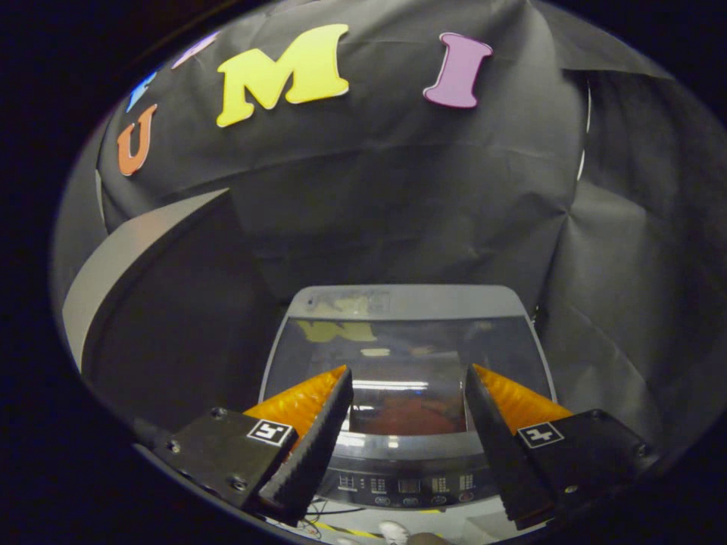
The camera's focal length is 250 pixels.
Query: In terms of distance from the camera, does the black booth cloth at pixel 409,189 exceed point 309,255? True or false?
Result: false
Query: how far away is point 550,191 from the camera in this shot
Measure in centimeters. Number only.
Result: 49.0
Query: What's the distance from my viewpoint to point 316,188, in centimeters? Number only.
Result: 58.0
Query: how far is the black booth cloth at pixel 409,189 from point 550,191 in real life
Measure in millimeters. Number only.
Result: 388
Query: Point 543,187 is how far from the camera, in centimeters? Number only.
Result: 49.2
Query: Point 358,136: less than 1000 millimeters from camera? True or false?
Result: true
